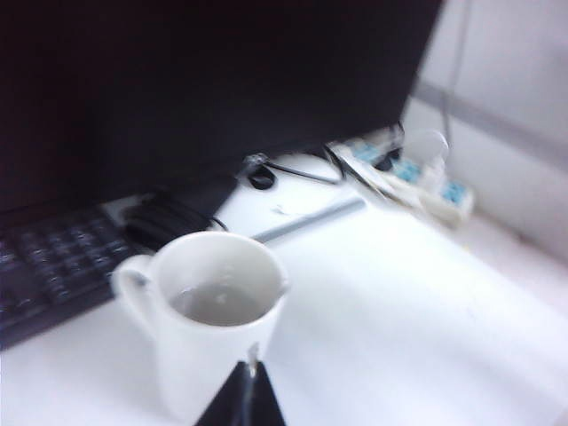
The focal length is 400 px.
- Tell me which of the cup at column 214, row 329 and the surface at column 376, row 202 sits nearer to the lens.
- The cup at column 214, row 329 is closer.
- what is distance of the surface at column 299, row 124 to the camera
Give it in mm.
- That's 438 millimetres.
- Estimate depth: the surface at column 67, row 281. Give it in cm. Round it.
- 33 centimetres or so.
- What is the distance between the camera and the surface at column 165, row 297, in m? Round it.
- Estimated at 0.26 metres.
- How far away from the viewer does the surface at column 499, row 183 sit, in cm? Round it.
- Approximately 69 centimetres.
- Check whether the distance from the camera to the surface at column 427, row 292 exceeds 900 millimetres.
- No
